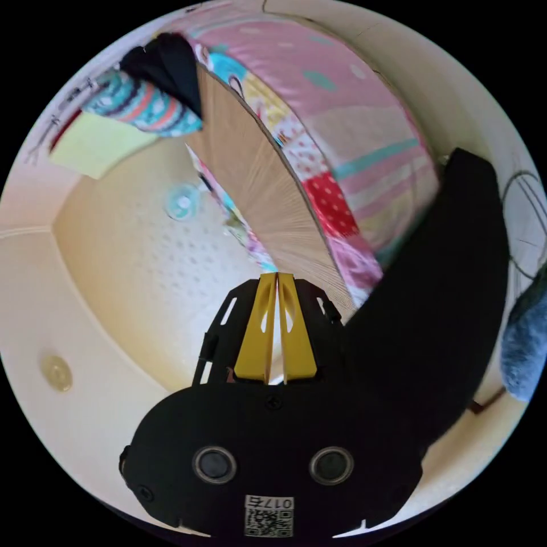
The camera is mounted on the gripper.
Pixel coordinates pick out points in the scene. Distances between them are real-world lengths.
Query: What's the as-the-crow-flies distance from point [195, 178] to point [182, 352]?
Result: About 78.1in.
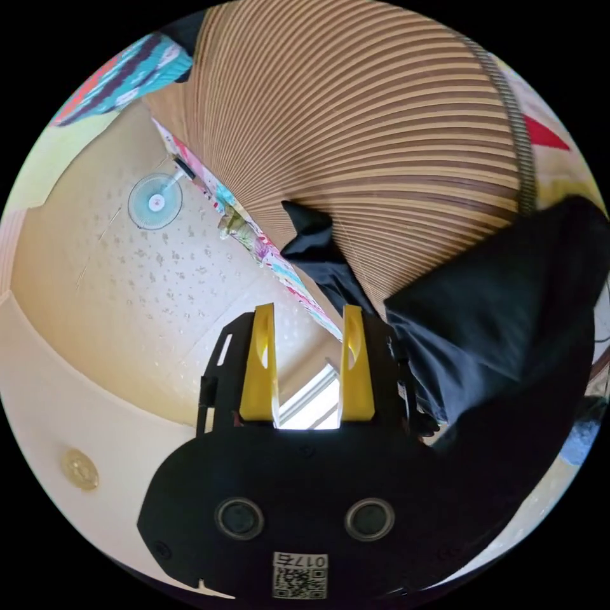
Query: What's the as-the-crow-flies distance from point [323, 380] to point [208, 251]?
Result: About 72.8in.
